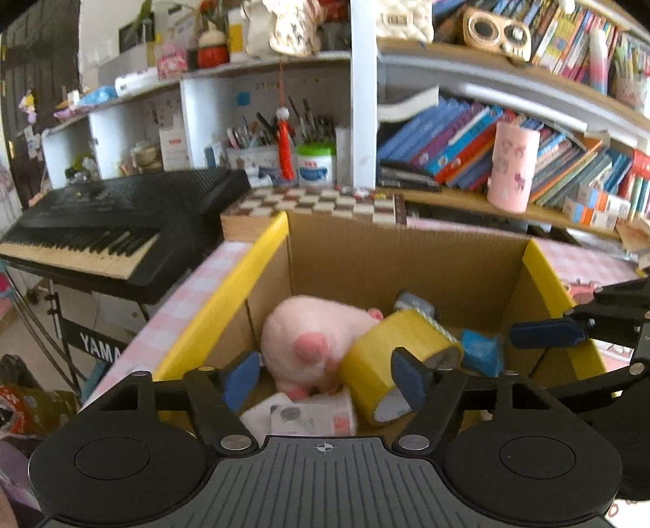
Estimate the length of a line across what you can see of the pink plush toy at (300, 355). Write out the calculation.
Actual size ~ 8.1 cm
Edges: (279, 390), (335, 302)
Size in pixels = sqrt((335 - 279)**2 + (390 - 302)**2) = 104 px
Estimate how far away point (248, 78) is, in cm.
69.5
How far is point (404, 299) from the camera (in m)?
0.252
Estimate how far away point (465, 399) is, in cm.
8.4
